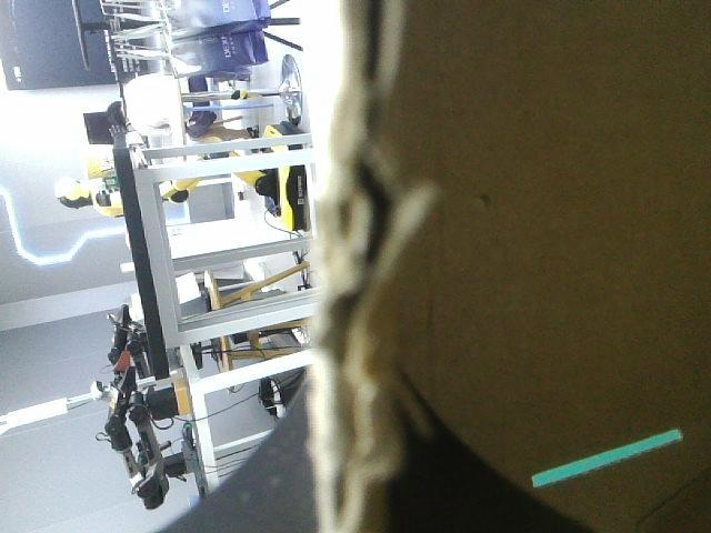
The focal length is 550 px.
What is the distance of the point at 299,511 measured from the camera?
6.2cm

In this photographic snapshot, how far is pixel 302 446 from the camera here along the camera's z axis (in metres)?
0.078

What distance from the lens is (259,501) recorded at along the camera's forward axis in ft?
0.211

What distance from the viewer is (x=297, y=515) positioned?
6.1 cm

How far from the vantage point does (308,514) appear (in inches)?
2.40

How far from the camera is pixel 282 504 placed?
6.4 centimetres
